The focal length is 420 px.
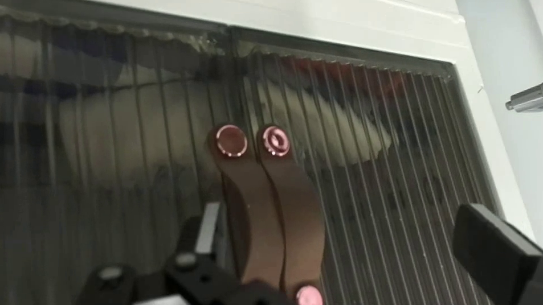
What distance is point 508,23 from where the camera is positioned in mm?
1138

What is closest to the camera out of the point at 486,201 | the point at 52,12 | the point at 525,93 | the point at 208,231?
the point at 208,231

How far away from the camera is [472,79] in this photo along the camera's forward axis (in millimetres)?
326

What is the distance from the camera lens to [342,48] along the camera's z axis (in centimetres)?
27.4

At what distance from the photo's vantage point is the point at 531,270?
0.121 metres

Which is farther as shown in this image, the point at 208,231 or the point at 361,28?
the point at 361,28

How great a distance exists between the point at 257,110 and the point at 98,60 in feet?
0.267

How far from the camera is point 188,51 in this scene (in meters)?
0.211

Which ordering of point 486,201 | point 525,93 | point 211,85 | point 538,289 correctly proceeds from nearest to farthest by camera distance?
1. point 538,289
2. point 211,85
3. point 486,201
4. point 525,93

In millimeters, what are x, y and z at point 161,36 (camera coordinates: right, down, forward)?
(-54, -57, 206)

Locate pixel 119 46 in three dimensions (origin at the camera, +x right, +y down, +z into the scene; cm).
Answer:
(-6.9, -4.8, 19.2)

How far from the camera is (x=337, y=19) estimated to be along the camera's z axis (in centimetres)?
27.6

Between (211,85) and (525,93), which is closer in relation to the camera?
(211,85)

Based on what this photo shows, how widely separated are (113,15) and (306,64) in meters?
0.112

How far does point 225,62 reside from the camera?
22.2cm

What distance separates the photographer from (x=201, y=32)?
219 mm

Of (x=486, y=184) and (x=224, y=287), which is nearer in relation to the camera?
(x=224, y=287)

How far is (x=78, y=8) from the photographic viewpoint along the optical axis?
0.187m

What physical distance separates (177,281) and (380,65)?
0.227 m

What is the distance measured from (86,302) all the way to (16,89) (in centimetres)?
10.5

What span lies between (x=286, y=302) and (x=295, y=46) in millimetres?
190

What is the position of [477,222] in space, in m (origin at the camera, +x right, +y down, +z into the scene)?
(0.071, 0.025, 0.146)

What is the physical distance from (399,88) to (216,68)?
0.448 ft
